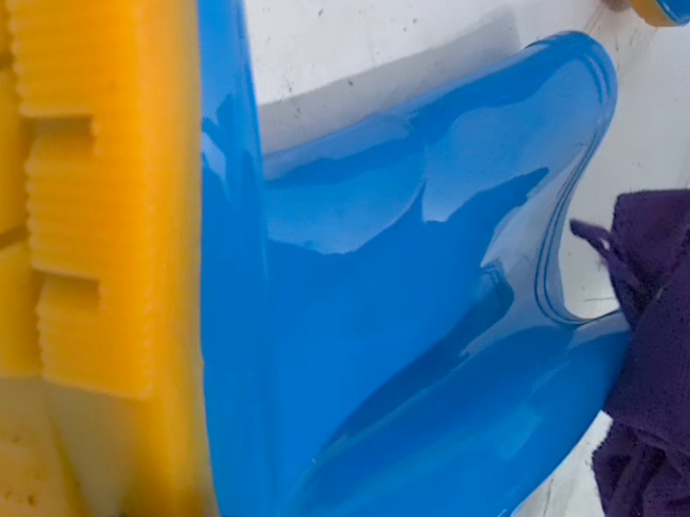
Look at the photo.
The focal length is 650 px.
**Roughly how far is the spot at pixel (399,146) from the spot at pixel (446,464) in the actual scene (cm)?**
Approx. 9.0 cm

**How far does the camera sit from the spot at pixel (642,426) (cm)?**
Approx. 26.3 cm

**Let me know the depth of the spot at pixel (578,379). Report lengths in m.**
Approx. 0.260 m

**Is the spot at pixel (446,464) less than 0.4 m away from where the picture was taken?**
Yes

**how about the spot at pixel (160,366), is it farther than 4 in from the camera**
No

